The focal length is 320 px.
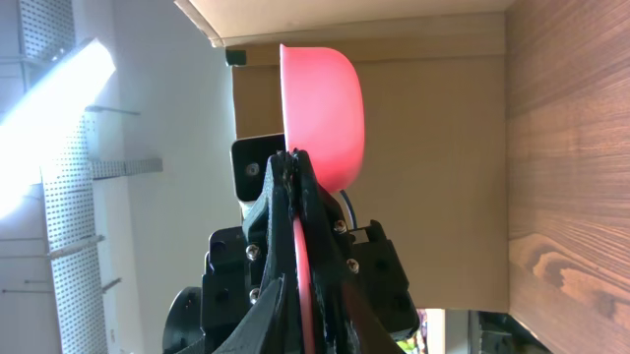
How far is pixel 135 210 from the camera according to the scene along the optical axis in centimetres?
273.1

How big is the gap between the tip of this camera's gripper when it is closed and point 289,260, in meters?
0.01

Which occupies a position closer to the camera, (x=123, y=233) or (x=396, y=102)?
(x=396, y=102)

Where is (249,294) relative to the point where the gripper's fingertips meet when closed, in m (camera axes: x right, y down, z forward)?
(-0.029, 0.021, 0.055)

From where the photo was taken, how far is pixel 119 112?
2.65 meters

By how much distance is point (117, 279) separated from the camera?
8.402 ft

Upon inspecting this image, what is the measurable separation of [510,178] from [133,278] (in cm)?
294.0

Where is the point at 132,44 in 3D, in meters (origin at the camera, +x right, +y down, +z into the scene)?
(-1.490, -1.097, 2.631)

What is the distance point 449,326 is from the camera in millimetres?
1809

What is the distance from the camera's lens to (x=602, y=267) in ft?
1.72

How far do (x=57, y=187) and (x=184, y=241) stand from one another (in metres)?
1.00

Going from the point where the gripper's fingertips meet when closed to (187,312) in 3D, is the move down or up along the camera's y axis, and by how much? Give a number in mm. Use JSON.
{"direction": "down", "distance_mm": 58}

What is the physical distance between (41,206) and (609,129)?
261.5cm

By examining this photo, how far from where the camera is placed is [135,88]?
2654mm

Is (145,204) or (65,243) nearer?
(65,243)

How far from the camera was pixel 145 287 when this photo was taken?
2.78 meters

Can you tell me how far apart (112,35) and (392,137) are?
279.1 centimetres

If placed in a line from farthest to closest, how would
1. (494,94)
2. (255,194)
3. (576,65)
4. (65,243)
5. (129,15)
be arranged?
(129,15), (65,243), (494,94), (576,65), (255,194)

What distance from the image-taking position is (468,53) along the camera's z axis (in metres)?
0.81

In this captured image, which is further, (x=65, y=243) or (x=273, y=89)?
(x=65, y=243)

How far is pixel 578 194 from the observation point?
1.887 ft

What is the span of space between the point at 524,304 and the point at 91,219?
264.6cm

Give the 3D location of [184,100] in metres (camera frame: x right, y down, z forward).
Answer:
(-1.054, -0.629, 2.641)

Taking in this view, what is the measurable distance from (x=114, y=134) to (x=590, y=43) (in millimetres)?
2926

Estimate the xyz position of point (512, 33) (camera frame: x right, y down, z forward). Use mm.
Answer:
(494, -351, 777)

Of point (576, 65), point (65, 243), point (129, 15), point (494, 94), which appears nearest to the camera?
point (576, 65)

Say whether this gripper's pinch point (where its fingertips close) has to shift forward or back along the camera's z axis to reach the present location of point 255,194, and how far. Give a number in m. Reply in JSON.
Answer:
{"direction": "forward", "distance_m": 0.097}
